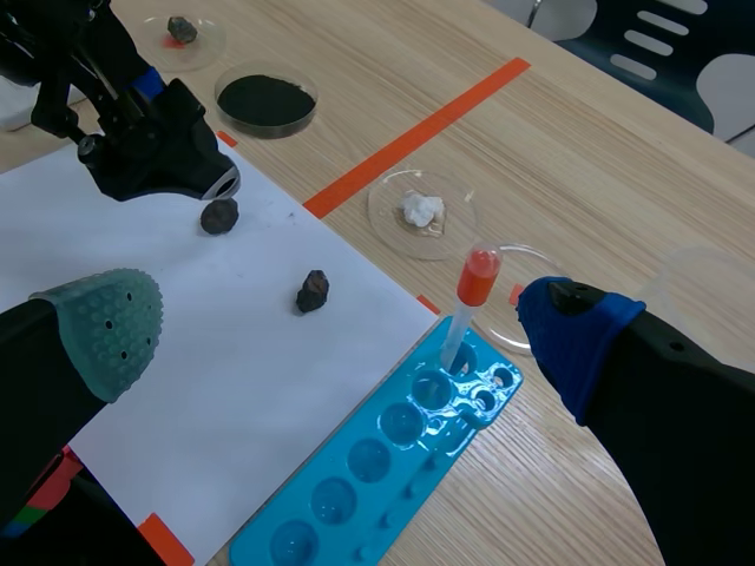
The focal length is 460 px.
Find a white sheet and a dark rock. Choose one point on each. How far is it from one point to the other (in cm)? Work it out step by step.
White sheet: pixel (250, 382), depth ~ 28.5 cm
Dark rock: pixel (313, 295), depth ~ 30.4 cm
Offset in the image plane ~ 6.4 cm
Depth offset = 30.4 - 28.5 = 1.9 cm
Distance = sqrt(offset in the image plane**2 + depth offset**2) = sqrt(6.4**2 + 1.9**2) = 6.7 cm
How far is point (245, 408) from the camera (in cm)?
27.6
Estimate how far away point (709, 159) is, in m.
0.473
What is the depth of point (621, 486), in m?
0.286
